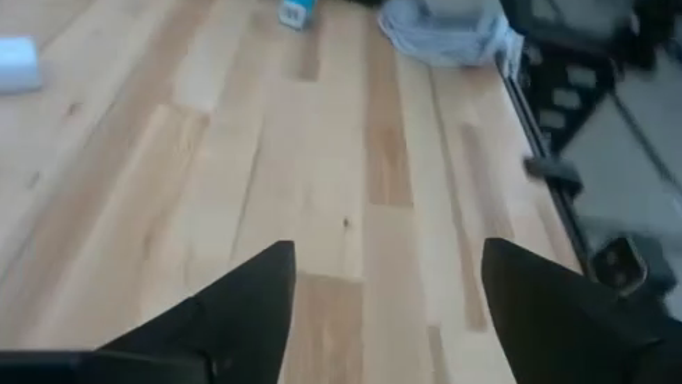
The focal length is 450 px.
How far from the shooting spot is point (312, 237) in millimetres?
328

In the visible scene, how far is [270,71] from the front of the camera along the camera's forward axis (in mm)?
458

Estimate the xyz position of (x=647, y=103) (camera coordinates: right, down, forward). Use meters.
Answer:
(1.930, -0.556, 2.745)

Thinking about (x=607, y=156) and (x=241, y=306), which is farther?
(x=607, y=156)

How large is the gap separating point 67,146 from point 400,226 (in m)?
0.26

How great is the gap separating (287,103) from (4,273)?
25.6 cm

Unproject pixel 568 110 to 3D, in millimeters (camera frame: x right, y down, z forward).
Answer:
(375, -134, 726)

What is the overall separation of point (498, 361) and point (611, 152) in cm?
235.6

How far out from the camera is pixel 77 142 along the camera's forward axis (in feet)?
1.11

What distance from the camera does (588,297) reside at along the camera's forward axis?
0.240ft

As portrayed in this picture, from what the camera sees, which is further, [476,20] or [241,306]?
[476,20]

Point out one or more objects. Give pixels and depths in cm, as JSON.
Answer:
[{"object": "cyan-and-white cube", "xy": [299, 6], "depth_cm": 51.3}]

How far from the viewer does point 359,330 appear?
28.6cm

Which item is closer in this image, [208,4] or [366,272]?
[366,272]

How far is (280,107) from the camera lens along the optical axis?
422mm

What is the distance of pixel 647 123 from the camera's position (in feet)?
8.41

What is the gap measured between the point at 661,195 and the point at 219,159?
7.755ft

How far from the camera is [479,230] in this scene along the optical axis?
37.0 centimetres
